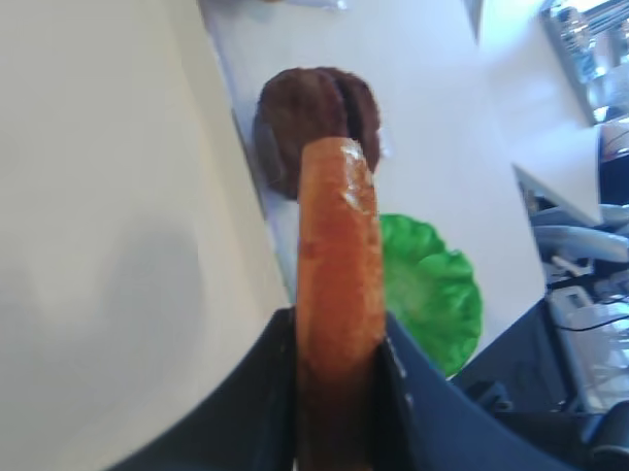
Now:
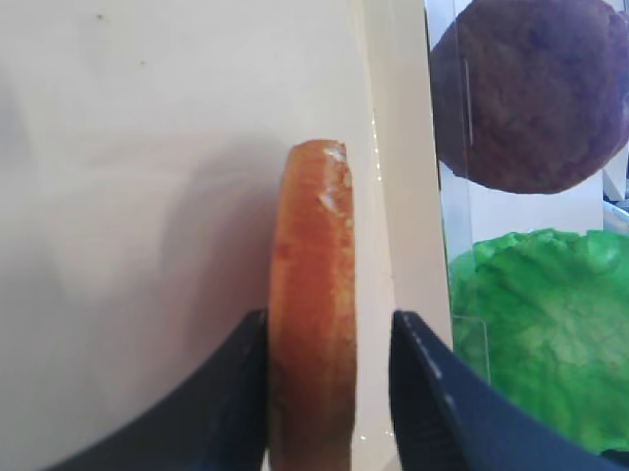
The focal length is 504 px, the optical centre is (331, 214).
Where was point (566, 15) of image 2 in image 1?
[299, 84]
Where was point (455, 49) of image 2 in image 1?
[258, 117]
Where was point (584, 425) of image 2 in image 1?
hidden
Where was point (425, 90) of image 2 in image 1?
[234, 144]
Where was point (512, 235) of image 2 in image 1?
hidden
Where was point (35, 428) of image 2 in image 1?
out of view
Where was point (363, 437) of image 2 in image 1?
hidden
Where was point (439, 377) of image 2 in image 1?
on the gripper
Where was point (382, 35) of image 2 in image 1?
[206, 117]
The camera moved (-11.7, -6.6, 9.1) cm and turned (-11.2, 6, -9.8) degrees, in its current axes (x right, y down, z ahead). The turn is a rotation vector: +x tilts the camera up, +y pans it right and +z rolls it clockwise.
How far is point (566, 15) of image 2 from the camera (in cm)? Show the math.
Match in image 1: (299, 84)
Lens distortion: small
Corrected for the turn = (299, 84) rotated by (11.2, -6, 9.8) degrees = (275, -39)
Shift in x = 275 - 566 = -291 px
Pixels from centre = 275 - 331 = -56 px
Depth = (focal length * move right - pixels from centre * move ahead) / shift = (504 * (-11.7) - (-56) * 9.1) / (-291) = (-5896.8 - (-509.6)) / (-291) = -5387.2 / (-291) = 18.5 cm
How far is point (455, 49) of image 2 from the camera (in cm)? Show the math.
Match in image 1: (258, 117)
Lens distortion: small
Corrected for the turn = (258, 117) rotated by (11.2, -6, 9.8) degrees = (225, -10)
Shift in x = 225 - 455 = -230 px
Pixels from centre = 225 - 331 = -106 px
Depth = (focal length * move right - pixels from centre * move ahead) / shift = (504 * (-11.7) - (-106) * 9.1) / (-230) = (-5896.8 - (-964.6)) / (-230) = -4932.2 / (-230) = 21.4 cm
